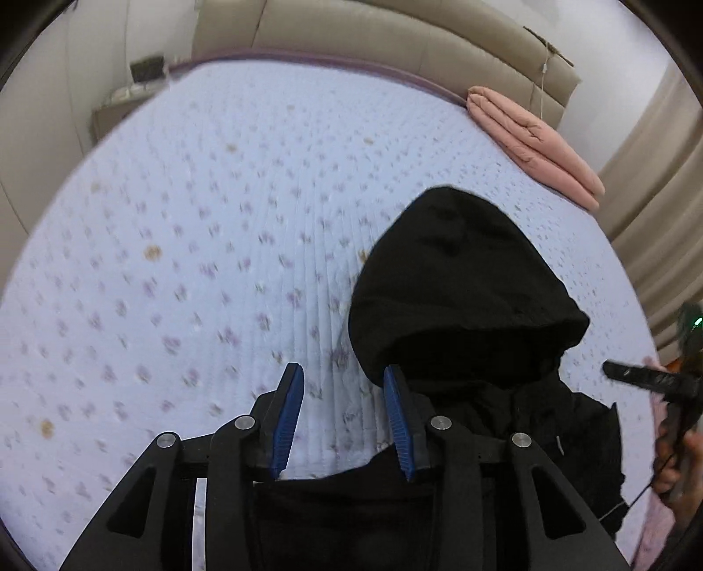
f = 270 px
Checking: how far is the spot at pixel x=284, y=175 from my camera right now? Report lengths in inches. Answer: 12.8
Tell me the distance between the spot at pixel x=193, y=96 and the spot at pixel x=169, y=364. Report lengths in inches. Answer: 24.8
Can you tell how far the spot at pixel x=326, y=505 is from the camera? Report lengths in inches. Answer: 5.9
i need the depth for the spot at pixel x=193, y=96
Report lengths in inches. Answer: 16.9
